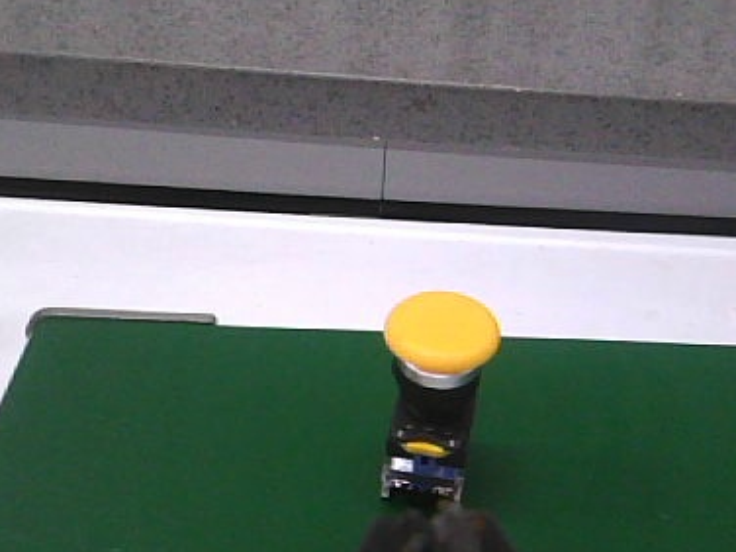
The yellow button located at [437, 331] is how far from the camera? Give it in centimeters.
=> 31.6 cm
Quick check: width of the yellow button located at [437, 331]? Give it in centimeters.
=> 3.7 cm
